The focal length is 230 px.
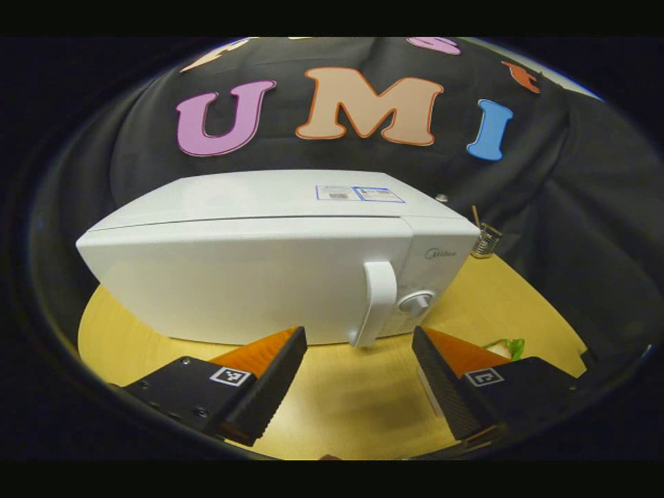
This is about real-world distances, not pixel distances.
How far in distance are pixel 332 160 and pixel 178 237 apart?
0.489 m

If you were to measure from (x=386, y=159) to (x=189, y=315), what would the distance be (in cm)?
59.2

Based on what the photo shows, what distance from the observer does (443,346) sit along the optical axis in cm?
10.3

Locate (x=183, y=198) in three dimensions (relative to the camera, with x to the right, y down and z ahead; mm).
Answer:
(-183, -68, 218)

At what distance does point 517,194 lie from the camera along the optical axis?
616mm

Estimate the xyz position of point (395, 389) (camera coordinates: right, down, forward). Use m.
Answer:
(0.081, 0.219, 0.235)

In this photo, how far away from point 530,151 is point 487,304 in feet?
2.305

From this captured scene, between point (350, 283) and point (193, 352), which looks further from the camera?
point (193, 352)

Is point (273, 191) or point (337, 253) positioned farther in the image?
point (273, 191)

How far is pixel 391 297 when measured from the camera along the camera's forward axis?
173mm

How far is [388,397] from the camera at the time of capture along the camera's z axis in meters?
0.224

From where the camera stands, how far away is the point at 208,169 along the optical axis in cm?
53.5

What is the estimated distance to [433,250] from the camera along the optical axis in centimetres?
18.9

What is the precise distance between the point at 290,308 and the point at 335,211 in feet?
0.390

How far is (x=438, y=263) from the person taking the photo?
0.201m

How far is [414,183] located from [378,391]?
0.602 m

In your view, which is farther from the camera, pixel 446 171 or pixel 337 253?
pixel 446 171

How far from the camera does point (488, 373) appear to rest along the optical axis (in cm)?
6.1

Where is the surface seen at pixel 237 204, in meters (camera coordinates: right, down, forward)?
(-0.094, -0.049, 0.200)

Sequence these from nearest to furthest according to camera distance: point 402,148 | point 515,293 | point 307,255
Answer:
point 307,255 → point 515,293 → point 402,148

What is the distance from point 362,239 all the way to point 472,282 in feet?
1.404

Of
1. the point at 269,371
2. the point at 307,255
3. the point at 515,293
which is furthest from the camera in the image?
the point at 515,293

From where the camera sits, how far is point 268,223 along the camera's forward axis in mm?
167
